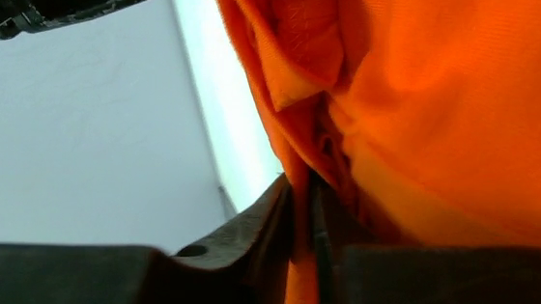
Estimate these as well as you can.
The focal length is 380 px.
**Question:** How far is the orange cloth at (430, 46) displaced sideways from the gripper fingers?
**Answer:** 1.1in right, roughly.

